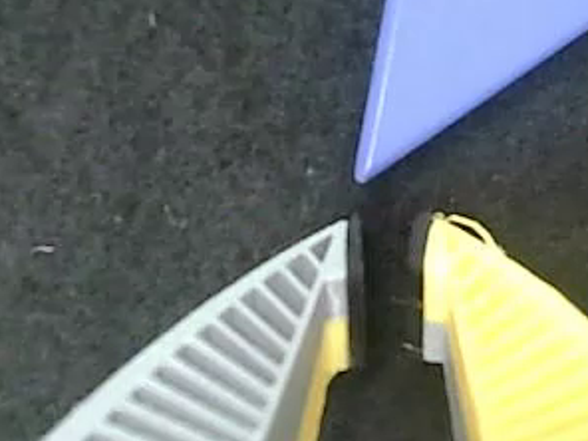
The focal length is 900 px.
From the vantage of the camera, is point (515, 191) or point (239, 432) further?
point (515, 191)

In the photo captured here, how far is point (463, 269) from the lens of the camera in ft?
0.369

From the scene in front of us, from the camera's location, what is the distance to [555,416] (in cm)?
9.0

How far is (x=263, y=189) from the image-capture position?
0.409ft

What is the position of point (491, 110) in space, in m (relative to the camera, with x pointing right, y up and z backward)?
(0.027, 0.015, -0.121)

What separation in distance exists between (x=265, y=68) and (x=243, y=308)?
0.033 m

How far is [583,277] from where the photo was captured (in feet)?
0.415

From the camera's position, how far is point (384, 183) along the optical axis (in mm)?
124

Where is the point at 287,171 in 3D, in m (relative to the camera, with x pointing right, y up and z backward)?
(-0.001, 0.007, -0.124)

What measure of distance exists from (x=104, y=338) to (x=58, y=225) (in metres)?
0.017

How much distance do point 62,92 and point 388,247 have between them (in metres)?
0.048

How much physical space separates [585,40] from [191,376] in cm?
6.7

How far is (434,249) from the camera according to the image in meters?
0.116

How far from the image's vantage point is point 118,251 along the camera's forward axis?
0.128 meters

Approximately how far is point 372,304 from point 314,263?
0.019m

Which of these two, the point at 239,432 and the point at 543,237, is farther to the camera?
the point at 543,237

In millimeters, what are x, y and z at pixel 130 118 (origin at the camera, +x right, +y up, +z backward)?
(-22, 14, -123)

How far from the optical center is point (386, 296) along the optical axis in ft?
0.421

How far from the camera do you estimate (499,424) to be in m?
0.091
